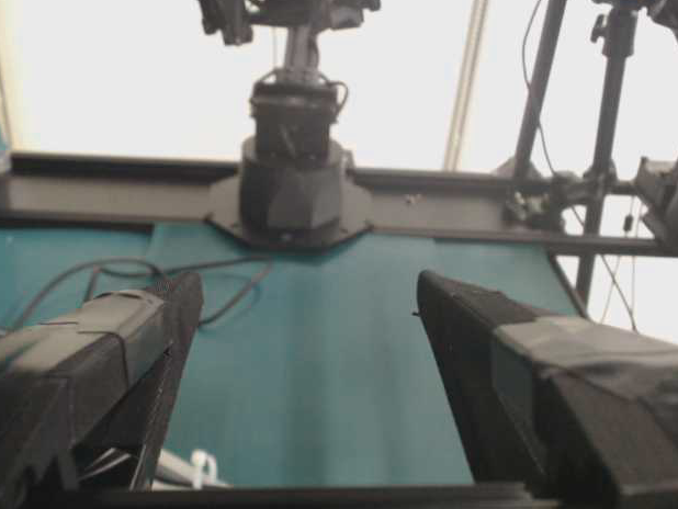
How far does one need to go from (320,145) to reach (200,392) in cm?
31.7

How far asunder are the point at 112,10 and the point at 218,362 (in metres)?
0.904

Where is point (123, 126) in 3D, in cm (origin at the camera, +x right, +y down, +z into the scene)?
(-42.4, -25.2, 136.4)

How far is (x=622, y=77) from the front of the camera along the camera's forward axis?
83.3 centimetres

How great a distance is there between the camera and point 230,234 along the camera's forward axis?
77.6 cm

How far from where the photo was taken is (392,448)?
21.11 inches

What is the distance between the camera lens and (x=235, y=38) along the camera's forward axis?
0.681 meters

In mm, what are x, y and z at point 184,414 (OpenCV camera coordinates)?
(-122, 126, 550)

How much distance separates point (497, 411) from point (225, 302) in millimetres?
570

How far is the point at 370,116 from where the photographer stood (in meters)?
1.382

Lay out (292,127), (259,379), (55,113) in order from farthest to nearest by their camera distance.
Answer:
(55,113)
(292,127)
(259,379)

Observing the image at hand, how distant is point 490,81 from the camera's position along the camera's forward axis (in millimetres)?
1345

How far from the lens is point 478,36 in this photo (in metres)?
1.305

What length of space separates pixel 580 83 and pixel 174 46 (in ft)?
2.423

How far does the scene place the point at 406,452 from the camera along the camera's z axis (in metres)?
0.534

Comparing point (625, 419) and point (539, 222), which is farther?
point (539, 222)

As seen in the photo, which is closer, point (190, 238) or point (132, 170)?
point (190, 238)

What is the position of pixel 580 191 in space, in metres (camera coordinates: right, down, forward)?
(0.305, -0.079, 0.884)

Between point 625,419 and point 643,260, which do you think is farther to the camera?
point 643,260

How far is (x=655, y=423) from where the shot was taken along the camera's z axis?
78mm

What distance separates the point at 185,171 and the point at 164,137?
1.628 ft

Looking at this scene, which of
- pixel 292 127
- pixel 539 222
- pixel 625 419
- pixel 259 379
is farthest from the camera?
pixel 539 222

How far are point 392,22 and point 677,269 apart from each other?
0.744m
